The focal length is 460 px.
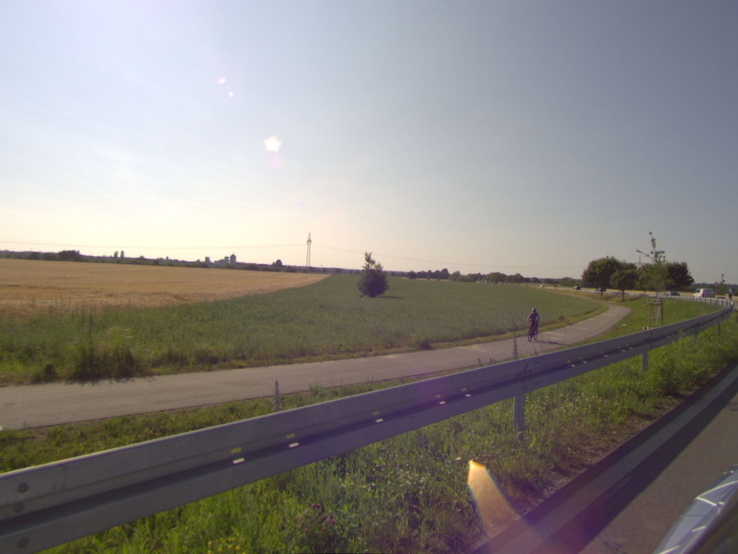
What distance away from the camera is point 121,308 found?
2291cm

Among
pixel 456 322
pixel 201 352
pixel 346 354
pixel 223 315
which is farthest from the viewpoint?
pixel 456 322

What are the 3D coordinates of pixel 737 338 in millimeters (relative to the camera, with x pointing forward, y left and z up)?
(11849, -9070, -1448)

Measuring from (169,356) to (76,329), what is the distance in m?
4.52

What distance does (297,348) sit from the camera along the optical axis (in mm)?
15319

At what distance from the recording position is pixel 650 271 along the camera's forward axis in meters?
31.1

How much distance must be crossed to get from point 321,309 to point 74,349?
83.1 ft

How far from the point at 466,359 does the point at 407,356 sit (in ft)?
6.85

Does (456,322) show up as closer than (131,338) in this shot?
No

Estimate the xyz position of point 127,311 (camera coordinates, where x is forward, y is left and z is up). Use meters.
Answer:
(22.71, 12.28, -1.68)

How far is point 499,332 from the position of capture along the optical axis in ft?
91.1

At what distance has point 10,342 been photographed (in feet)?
36.8

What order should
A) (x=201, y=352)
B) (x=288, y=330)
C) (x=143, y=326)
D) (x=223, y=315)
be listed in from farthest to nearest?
(x=223, y=315) → (x=288, y=330) → (x=143, y=326) → (x=201, y=352)

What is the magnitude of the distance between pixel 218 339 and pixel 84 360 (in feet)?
19.3

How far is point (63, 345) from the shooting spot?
35.8 ft

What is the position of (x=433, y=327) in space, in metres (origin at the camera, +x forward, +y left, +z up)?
(24.97, -3.48, -2.59)

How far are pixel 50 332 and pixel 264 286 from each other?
55.3 meters

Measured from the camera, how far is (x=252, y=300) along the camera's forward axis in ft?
126

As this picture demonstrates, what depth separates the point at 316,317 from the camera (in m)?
27.0

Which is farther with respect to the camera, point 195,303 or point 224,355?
point 195,303

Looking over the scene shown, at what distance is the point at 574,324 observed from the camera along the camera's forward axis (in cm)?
3998

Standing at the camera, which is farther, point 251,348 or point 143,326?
point 143,326

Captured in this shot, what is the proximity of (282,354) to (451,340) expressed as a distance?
10798mm
